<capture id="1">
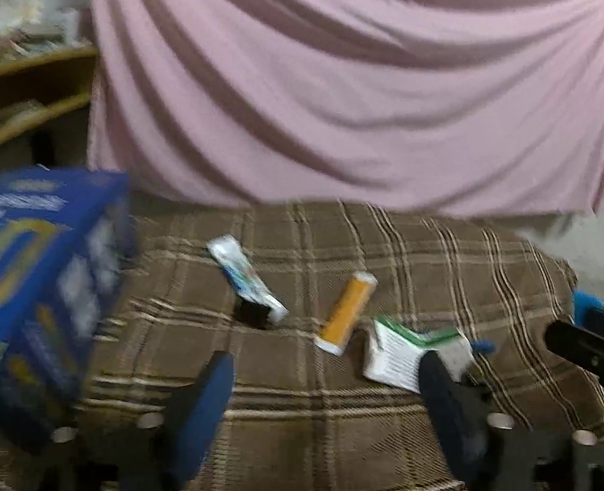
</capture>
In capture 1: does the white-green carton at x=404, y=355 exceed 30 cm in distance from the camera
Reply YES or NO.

NO.

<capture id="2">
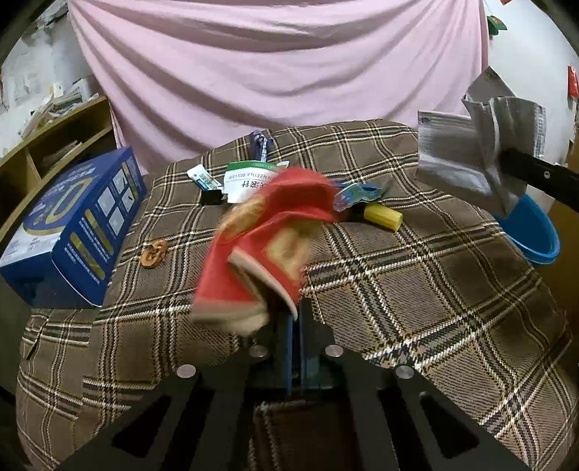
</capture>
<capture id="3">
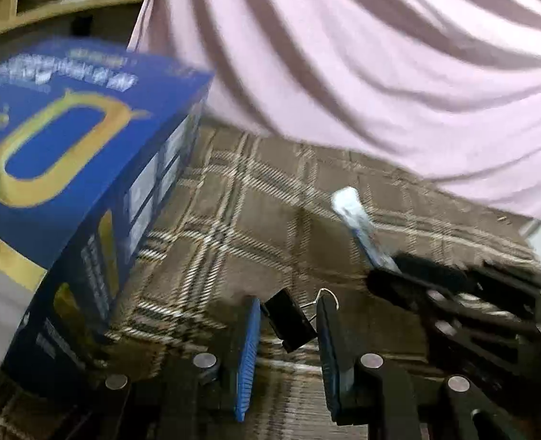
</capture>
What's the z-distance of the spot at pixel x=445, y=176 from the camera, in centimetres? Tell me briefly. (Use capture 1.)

About 88.2 cm from the camera.

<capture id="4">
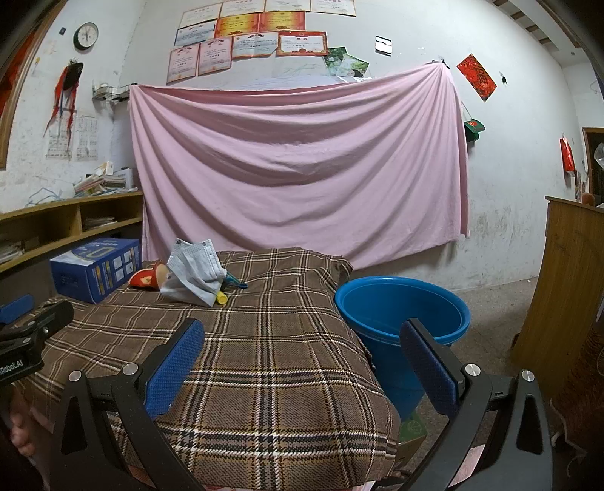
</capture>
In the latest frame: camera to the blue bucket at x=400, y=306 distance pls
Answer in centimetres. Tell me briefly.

Close to 50.8 cm.

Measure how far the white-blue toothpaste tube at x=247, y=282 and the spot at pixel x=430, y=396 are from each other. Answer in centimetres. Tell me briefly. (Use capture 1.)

Around 17.3 cm, point to point.

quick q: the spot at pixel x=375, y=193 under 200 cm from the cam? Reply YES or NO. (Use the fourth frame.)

YES.

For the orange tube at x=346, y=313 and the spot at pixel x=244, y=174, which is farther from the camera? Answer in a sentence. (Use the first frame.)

The spot at pixel x=244, y=174 is further away.

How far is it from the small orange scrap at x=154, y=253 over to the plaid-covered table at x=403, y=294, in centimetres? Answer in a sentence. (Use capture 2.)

I get 19.0 cm.

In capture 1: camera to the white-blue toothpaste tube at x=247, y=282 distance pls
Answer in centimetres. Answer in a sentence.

I'd say 23.8 cm.

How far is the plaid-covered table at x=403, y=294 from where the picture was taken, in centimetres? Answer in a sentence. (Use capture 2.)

I'd say 12.0 cm.

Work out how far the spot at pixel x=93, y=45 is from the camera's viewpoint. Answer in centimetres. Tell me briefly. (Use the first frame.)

Looks like 57.6 cm.

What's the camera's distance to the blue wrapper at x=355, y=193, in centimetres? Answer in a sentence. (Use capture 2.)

The blue wrapper at x=355, y=193 sits about 18.9 cm away.

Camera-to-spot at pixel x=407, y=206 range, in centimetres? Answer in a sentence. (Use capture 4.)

That's 109.2 cm.

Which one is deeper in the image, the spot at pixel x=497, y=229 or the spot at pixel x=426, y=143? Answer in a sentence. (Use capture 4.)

It's the spot at pixel x=497, y=229.

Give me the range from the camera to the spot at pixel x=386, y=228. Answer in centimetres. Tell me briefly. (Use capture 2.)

Estimated at 16.7 cm.

